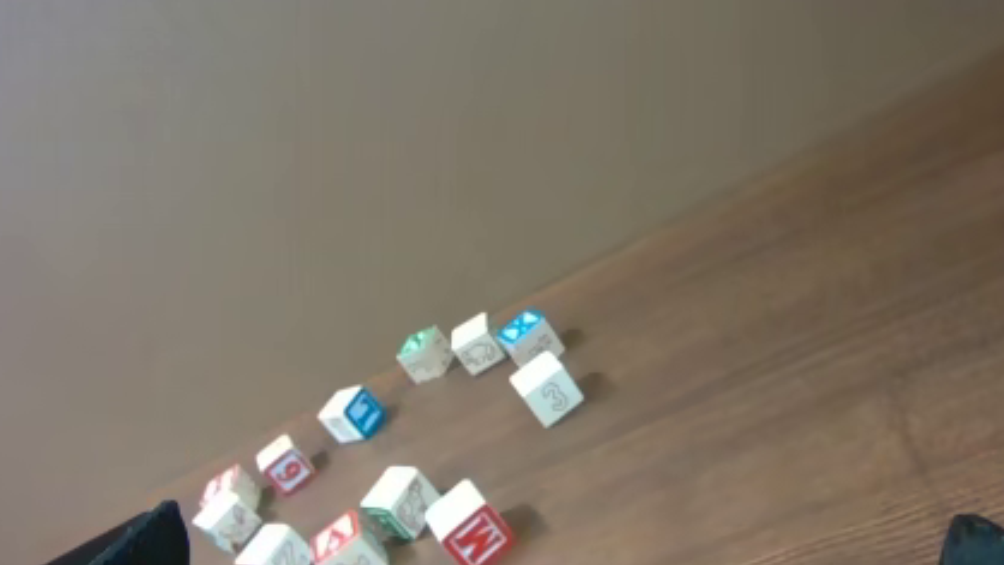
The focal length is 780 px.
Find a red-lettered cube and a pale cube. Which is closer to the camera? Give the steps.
Red-lettered cube: pixel (469, 530), depth ≈ 38.5 cm
Pale cube: pixel (546, 385), depth ≈ 45.8 cm
Depths: 38.5 < 45.8
Closer to the camera: red-lettered cube
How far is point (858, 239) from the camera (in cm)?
45.2
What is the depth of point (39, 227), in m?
0.630
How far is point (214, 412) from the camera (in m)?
0.705
